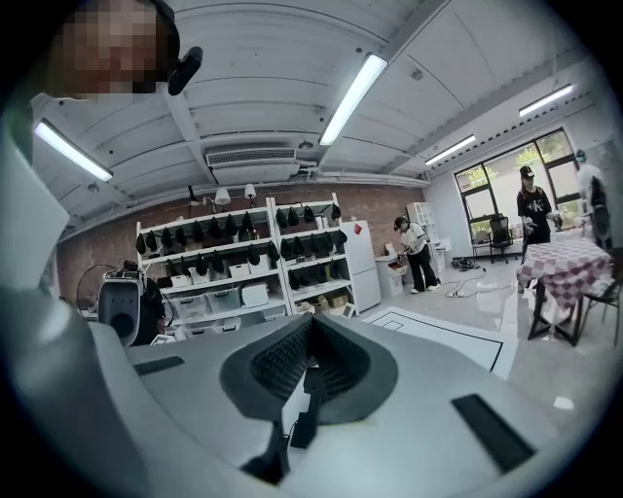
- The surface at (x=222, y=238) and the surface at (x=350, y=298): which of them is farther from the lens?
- The surface at (x=350, y=298)
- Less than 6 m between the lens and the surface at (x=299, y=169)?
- Yes
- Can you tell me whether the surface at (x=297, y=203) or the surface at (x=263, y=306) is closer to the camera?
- The surface at (x=263, y=306)
